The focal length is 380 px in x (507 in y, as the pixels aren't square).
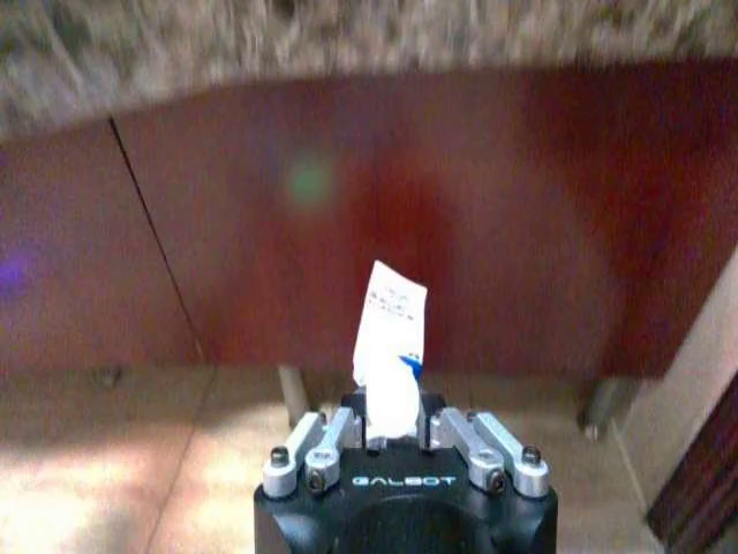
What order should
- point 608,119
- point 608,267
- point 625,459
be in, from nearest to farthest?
point 608,119 → point 608,267 → point 625,459

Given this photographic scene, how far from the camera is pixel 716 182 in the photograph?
428mm

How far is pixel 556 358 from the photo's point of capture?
58.7 centimetres

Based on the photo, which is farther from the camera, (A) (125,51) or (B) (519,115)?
(B) (519,115)

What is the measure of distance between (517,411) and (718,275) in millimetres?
395

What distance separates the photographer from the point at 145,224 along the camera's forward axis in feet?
1.72

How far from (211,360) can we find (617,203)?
637 millimetres

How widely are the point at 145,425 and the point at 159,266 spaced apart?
431mm

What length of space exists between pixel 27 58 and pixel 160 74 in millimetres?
92

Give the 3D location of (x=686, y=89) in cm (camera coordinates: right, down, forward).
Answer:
(32.6, -15.1, 38.3)

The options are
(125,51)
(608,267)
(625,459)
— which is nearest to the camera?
(125,51)

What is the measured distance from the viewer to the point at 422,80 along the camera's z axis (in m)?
0.40

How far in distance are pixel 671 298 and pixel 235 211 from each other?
60.3 centimetres

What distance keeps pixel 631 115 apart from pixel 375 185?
0.940 ft

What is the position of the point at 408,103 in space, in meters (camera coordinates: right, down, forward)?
(0.042, -0.150, 0.413)

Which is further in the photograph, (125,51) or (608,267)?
(608,267)

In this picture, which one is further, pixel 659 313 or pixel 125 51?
pixel 659 313

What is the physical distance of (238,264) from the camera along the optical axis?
54.5 centimetres

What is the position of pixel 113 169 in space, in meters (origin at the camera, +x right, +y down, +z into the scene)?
(-0.334, -0.113, 0.485)

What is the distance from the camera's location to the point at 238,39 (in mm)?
344

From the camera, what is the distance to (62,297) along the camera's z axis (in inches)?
23.85

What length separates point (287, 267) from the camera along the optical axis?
1.772 feet

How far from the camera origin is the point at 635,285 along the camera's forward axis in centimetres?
50.7
